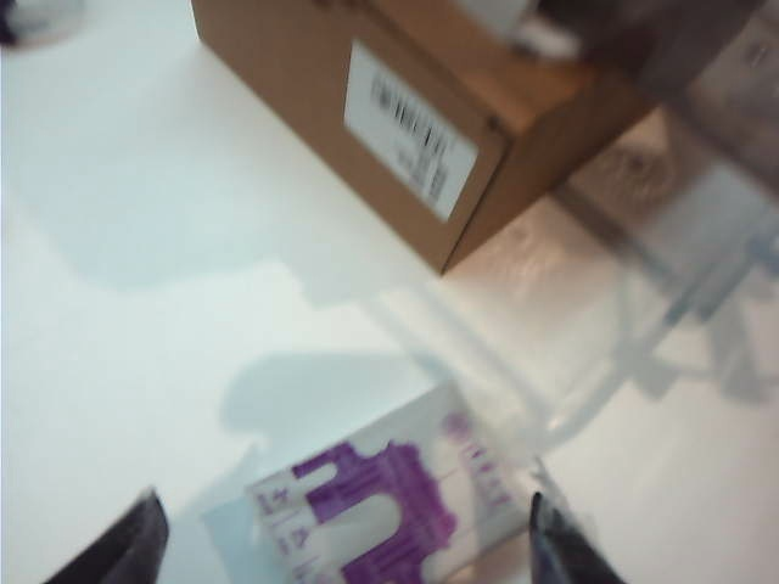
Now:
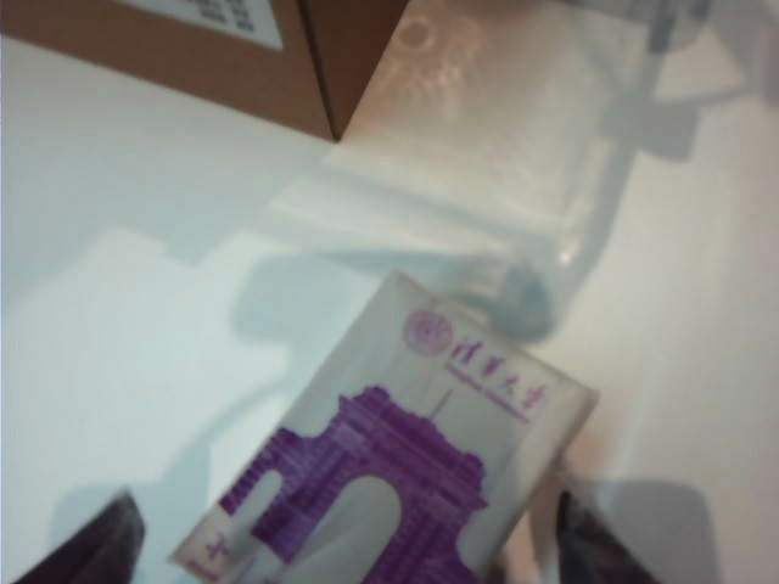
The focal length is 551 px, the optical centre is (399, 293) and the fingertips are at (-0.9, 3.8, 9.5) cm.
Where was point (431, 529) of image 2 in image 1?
[411, 546]
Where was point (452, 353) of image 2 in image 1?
[465, 448]
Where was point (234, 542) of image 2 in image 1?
[292, 495]
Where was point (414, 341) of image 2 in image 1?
[447, 430]
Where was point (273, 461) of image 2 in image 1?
[334, 459]
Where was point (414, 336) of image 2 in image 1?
[447, 427]
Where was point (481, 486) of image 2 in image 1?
[451, 536]
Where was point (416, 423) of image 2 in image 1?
[428, 479]
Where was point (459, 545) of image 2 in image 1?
[423, 564]
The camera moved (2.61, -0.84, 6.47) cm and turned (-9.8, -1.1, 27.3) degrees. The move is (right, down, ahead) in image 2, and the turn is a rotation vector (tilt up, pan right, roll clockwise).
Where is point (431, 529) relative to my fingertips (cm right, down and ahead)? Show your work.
Match in image 1: (411, 546)
Lens distortion: small
Without the rotation = (411, 546) rotated by (9.8, 1.1, -27.3) degrees = (507, 409)
Parallax in y = 409 - 529 = -120 px
Pixels from centre = 409 - 293 = 116 px
Depth = (focal length · move down - pixels from centre · move ahead) / parallax = (551 · (-0.84) - 116 · 6.47) / (-120) = (-462.84 - 750.52) / (-120) = -1213.36 / (-120) = 10.1 cm
Right of the camera = (x - centre x) · depth / focal length = (431 - 399) · 10.1 / 551 = 0.6 cm
Down from the camera = (y - centre y) · depth / focal length = (529 - 293) · 10.1 / 551 = 4.3 cm
Offset = (right, down, depth) - fingertips = (0.6, 4.3, 10.1) - (-0.9, 3.8, 9.5) = (1.5, 0.5, 0.6) cm
Would closing now pinch that exact spot? yes
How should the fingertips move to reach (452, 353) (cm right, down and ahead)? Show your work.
Match in image 1: (465, 448)
Lens distortion: small
Without the rotation = (465, 448) rotated by (9.8, 1.1, -27.3) degrees = (514, 306)
Parallax in x = 514 - 452 = 62 px
Pixels from centre = 514 - 399 = 115 px
Depth = (focal length · move right - pixels from centre · move ahead) / parallax = (551 · 2.61 - 115 · 6.47) / 62 = (1438.11 - 744.05) / 62 = 694.06 / 62 = 11.2 cm
Right of the camera = (x - centre x) · depth / focal length = (452 - 399) · 11.2 / 551 = 1.1 cm
Down from the camera = (y - centre y) · depth / focal length = (353 - 293) · 11.2 / 551 = 1.2 cm
Offset = (right, down, depth) - fingertips = (1.1, 1.2, 11.2) - (-0.9, 3.8, 9.5) = (2.0, -2.6, 1.7) cm
Would closing now pinch that exact spot? no
